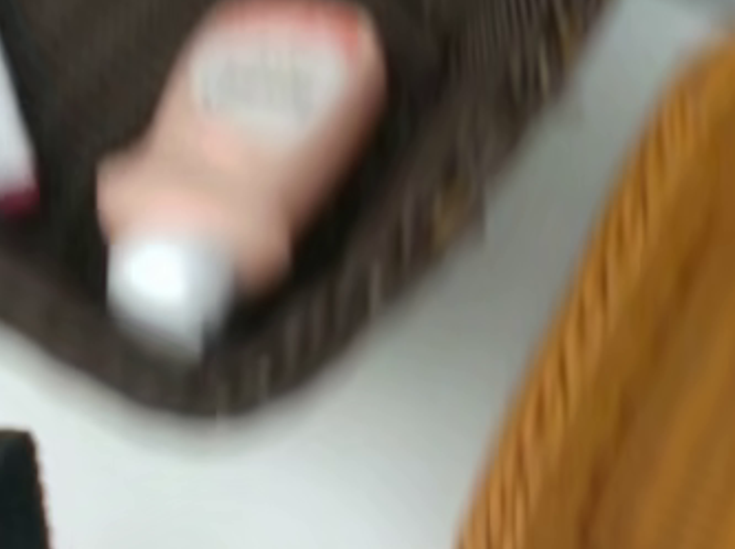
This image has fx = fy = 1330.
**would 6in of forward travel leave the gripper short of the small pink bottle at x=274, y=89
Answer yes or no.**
yes

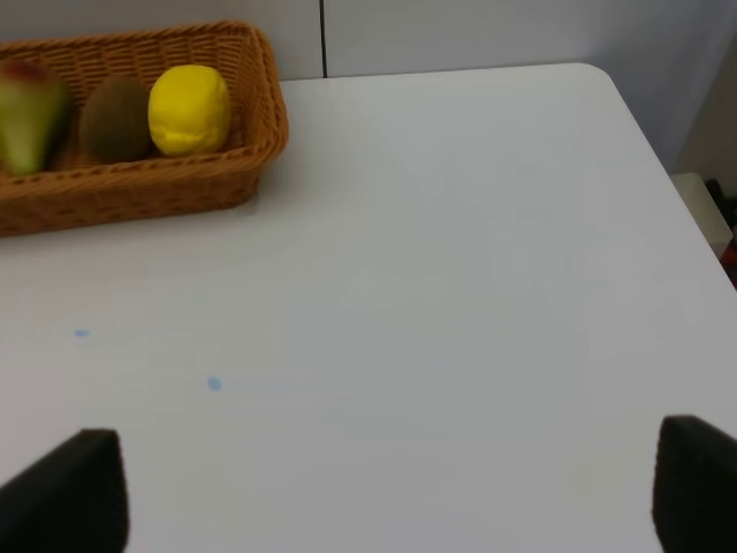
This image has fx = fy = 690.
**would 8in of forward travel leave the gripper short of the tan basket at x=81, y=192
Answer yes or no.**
yes

